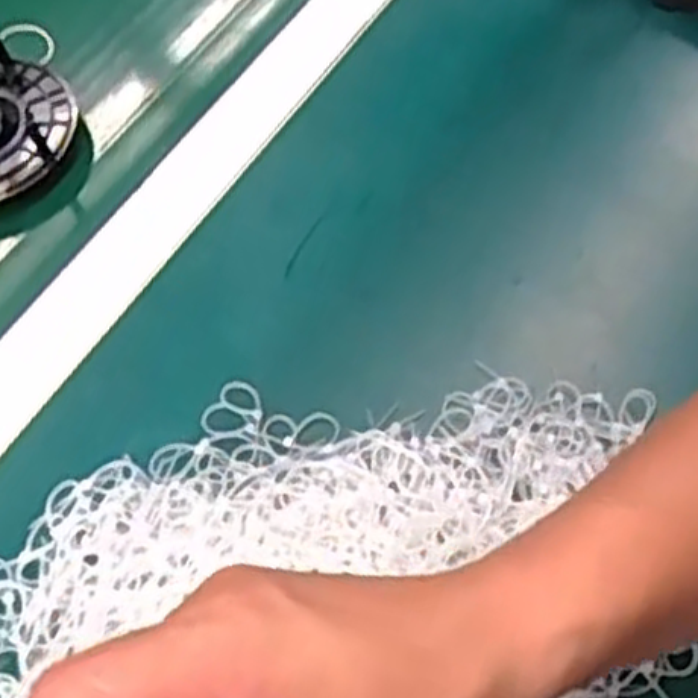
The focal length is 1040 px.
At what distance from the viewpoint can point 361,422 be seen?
1.561 feet

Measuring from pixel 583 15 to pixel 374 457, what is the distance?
0.970 ft

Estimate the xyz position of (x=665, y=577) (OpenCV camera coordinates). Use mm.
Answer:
(93, 66, 299)

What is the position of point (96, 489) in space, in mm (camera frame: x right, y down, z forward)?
(-106, 59, 464)

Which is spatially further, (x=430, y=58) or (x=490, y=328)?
(x=430, y=58)

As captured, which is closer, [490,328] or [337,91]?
[490,328]

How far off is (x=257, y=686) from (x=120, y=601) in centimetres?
17.2

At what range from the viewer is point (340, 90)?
1.805 ft

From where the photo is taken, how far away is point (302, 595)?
0.280 meters

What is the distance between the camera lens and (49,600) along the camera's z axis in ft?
1.447

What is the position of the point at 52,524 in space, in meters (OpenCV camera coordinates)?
(-0.123, 0.073, 0.462)

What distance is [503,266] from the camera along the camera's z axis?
1.645 feet

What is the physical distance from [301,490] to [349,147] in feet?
0.606

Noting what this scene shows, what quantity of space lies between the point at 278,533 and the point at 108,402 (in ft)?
0.367

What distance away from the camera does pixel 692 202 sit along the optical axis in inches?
21.82

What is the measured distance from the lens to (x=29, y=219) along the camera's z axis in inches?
22.47

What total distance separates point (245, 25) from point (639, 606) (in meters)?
0.424

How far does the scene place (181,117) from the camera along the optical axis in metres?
0.587

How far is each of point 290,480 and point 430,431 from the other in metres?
0.064

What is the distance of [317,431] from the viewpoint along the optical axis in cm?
47.2
